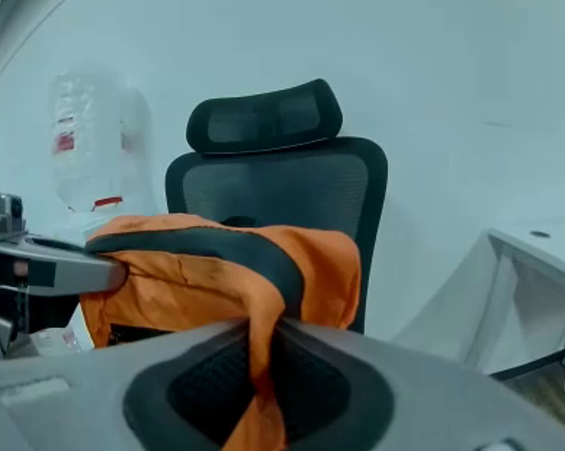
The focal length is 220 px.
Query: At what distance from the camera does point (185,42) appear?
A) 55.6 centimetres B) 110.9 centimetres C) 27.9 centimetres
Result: A
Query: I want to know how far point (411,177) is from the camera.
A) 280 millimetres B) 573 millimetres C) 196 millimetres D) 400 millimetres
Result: B
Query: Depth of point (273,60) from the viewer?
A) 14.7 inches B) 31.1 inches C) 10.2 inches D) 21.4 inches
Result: D
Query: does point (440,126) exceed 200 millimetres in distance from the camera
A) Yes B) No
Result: A
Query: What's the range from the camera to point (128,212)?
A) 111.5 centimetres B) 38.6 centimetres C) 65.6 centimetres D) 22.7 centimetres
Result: C
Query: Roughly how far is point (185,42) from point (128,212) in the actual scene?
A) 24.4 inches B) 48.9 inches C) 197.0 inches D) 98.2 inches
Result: A
